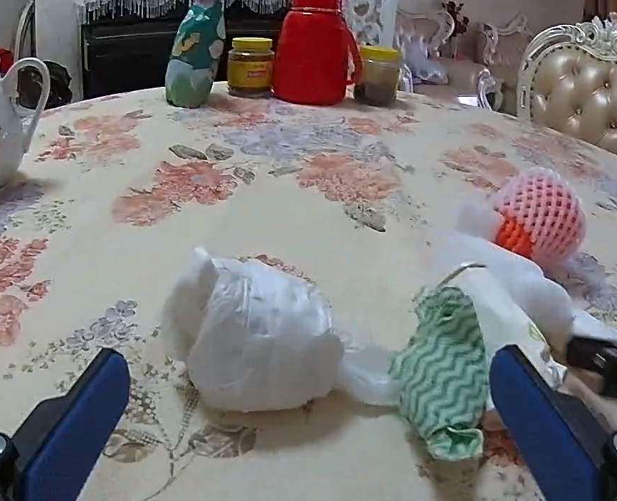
Calculate the distance from the point at 610,263 to the point at 494,276.
Options: 89 cm | 45 cm | 12 cm | 23 cm
23 cm
What's the straight distance from the point at 487,18 over to the point at 140,487?
Options: 460 cm | 711 cm
460 cm
What's farther from the viewpoint: the point at 27,401 or the point at 610,263?
Options: the point at 27,401 | the point at 610,263
the point at 610,263
Roughly how far is the point at 0,52 from the point at 27,401 in the actual scene?
Options: 1607 cm | 887 cm | 270 cm | 490 cm
270 cm
